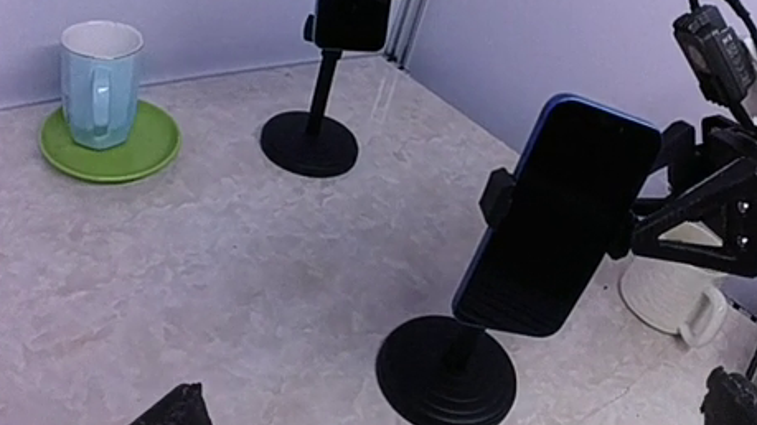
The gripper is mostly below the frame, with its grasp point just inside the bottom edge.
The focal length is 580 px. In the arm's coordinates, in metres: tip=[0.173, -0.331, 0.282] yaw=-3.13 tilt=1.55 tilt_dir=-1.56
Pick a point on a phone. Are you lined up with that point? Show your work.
Phone: at (587, 158)
Spot straight below the gripper: below the image
Gap right in the image ~ 0.080 m
Gap up in the image ~ 0.187 m
Image right, in the arm's axes = (cos(yaw), sin(yaw)) = (cos(-3.13), sin(-3.13)) = (-1.000, -0.012)
Image up, in the arm's axes = (-sin(yaw), cos(yaw)) = (0.012, -1.000)
Move = gap right * image right + gap up * image up = 0.080 * (-1.000, -0.012) + 0.187 * (0.012, -1.000) = (-0.078, -0.188) m
Goal = tip + move = (0.173, -0.331) + (-0.078, -0.188) = (0.095, -0.519) m
Distance to move = sqrt((-0.078)**2 + (-0.188)**2) = 0.204 m
Lined up (within 0.02 m)? 0.204 >= 0.02, so no
